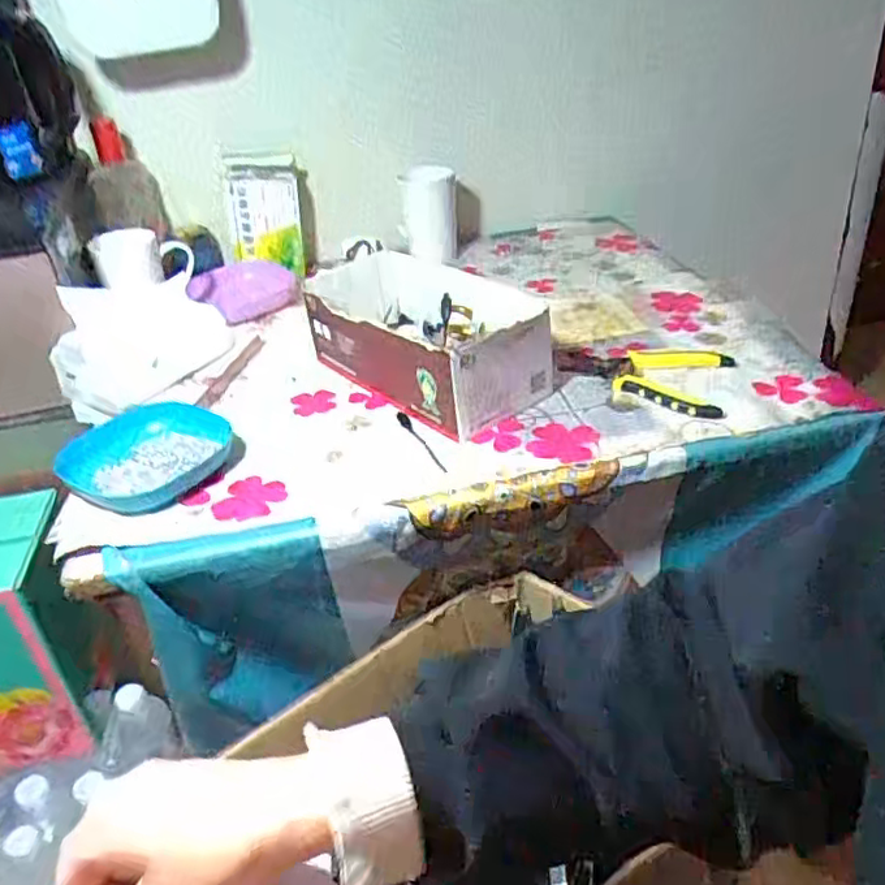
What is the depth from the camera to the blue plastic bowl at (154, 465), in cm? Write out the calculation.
Opposite edges: (75, 495), (224, 418)
Real size parallel to the image plane: about 15.3 cm
Apparent size = sqrt((224 - 75)^2 + (495 - 418)^2) = 168 px
Focal length: about 780 px
Depth = focal length * real size / apparent size = 780 * 15.3 / 168 = 71.0 cm
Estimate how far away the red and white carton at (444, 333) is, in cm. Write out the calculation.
Opposite edges: (303, 299), (554, 385)
Real size parallel to the image plane: about 27.5 cm
Apparent size = sqrt((554 - 303)^2 + (385 - 299)^2) = 265 px
Depth = focal length * real size / apparent size = 780 * 27.5 / 265 = 80.9 cm
